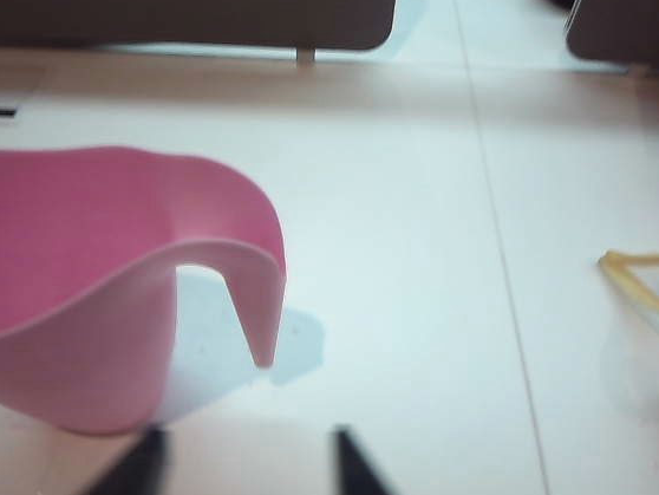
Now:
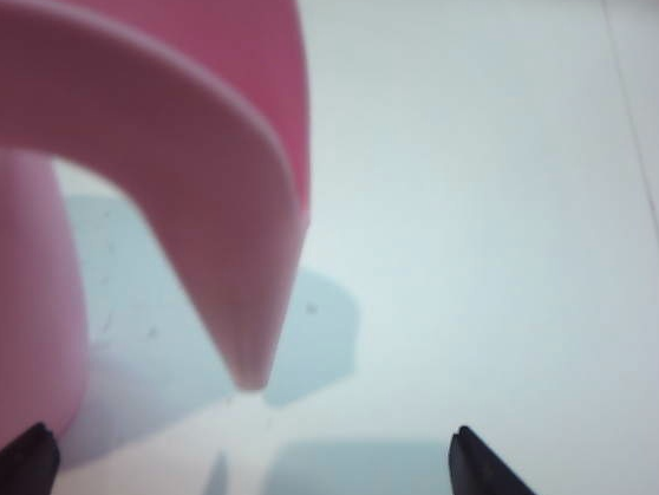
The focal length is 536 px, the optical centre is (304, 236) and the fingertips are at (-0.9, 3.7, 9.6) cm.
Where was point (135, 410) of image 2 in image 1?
[194, 393]
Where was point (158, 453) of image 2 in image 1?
[209, 416]
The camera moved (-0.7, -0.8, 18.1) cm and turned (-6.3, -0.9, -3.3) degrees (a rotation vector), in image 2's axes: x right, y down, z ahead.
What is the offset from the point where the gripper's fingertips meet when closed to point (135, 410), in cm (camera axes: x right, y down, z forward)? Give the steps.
Match in image 1: (194, 393)
Lens distortion: small
Corrected for the turn = (194, 393) rotated by (6.3, 0.9, 3.3) degrees = (198, 324)
Parallax in y = 324 − 410 = -86 px
Pixels from centre = 324 − 236 = 88 px
Depth = (focal length × move down − pixels from centre × move ahead) ÷ parallax = (536 × (-0.8) − 88 × 18.1) ÷ (-86) = (-428.8 − 1592.8) ÷ (-86) = -2021.6 ÷ (-86) = 23.5 cm
Right of the camera = (x − centre x) × depth ÷ focal length = (135 − 304) × 23.5 ÷ 536 = -7.4 cm
Down from the camera = (y − centre y) × depth ÷ focal length = (410 − 236) × 23.5 ÷ 536 = 7.6 cm
Offset = (right, down, depth) − fingertips = (-7.4, 7.6, 23.5) − (-0.9, 3.7, 9.6) = (-6.5, 3.9, 13.9) cm
If I closed now, would that point be between the fingertips? no
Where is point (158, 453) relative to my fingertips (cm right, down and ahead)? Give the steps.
Match in image 1: (209, 416)
Lens distortion: small
Corrected for the turn = (209, 416) rotated by (6.3, 0.9, 3.3) degrees = (212, 347)
Parallax in y = 347 − 453 = -106 px
Pixels from centre = 347 − 236 = 111 px
Depth = (focal length × move down − pixels from centre × move ahead) ÷ parallax = (536 × (-0.8) − 111 × 18.1) ÷ (-106) = (-428.8 − 2009.1) ÷ (-106) = -2437.9 ÷ (-106) = 23.0 cm
Right of the camera = (x − centre x) × depth ÷ focal length = (158 − 304) × 23.0 ÷ 536 = -6.3 cm
Down from the camera = (y − centre y) × depth ÷ focal length = (453 − 236) × 23.0 ÷ 536 = 9.3 cm
Offset = (right, down, depth) − fingertips = (-6.3, 9.3, 23.0) − (-0.9, 3.7, 9.6) = (-5.4, 5.6, 13.4) cm
If I closed now, would that point be between the fingertips? no
